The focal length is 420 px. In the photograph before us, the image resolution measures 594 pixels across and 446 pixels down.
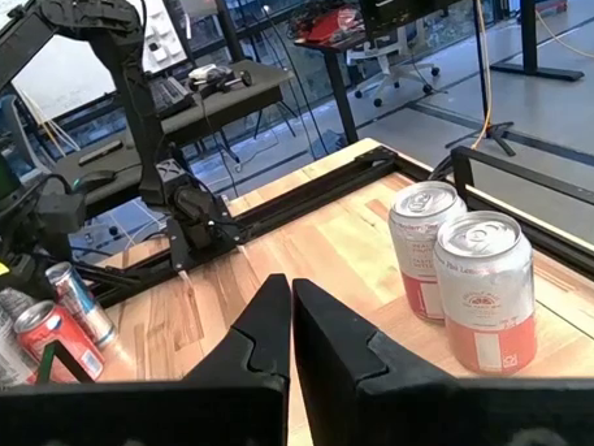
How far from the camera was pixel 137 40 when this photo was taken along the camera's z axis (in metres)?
0.578

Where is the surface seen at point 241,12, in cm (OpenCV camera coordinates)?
(-45.0, -168.2, 331.1)

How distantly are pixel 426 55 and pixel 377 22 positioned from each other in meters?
1.814

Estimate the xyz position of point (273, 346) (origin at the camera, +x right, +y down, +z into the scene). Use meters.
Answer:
(-0.004, 0.020, 0.068)

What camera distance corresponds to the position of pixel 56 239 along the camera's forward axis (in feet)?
1.857

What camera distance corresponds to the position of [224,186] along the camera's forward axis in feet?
10.328

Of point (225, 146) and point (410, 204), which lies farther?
point (225, 146)

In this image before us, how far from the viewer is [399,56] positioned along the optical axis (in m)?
3.713

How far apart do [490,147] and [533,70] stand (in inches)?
46.00

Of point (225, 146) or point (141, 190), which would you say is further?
point (225, 146)

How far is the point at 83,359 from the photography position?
52.6 cm

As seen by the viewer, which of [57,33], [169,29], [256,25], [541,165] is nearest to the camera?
[57,33]

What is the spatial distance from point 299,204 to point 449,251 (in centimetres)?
47.2

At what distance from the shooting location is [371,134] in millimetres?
3299

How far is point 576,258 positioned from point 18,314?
662 millimetres

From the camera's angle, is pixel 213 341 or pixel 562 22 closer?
pixel 213 341

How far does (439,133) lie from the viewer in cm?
294.6

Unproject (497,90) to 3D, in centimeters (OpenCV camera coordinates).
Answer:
(148.6, -99.2, 326.5)

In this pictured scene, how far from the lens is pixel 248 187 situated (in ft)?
9.845

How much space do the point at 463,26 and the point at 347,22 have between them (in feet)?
6.042

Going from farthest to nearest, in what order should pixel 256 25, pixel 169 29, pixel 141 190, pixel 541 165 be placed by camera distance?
pixel 256 25
pixel 169 29
pixel 541 165
pixel 141 190

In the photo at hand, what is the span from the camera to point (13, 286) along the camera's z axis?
0.482 meters

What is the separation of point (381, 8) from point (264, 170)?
4.523 feet
